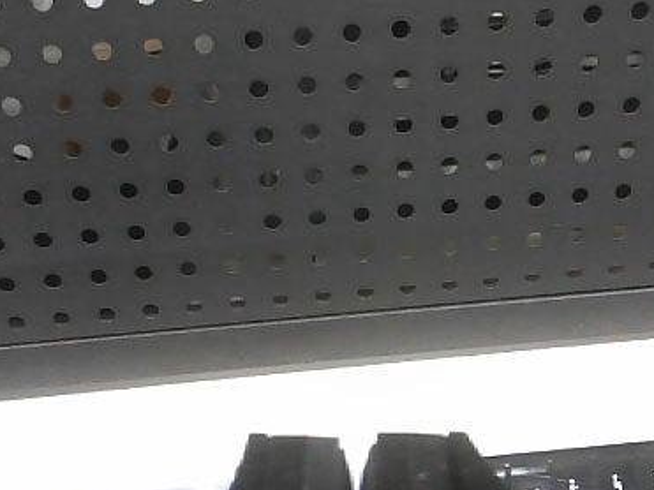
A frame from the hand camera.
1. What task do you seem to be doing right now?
No clear task can be made out, as my gripper is just facing a perforated panel and isn't visibly holding anything.
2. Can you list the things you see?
I see a dark grey panel full of round holes, a plain grey edge along its bottom, a bright white area, two dark gripper fingers, and part of a dark object in the lower right corner.
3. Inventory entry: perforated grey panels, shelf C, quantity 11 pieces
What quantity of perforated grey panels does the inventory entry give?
The entry gives a quantity of 11 pieces.
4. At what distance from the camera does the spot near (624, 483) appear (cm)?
32.9 cm.
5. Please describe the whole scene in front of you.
A dark grey sheet with rows of round holes fills most of the view, and its lower edge slopes slightly upward to the right. Below it is a very bright, washed-out white area, with two dark gripper fingers poking up from the bottom. Part of a dark object with some small bright spots shows in the lower right corner.
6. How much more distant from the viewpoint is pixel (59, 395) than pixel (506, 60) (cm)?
4.6 cm.
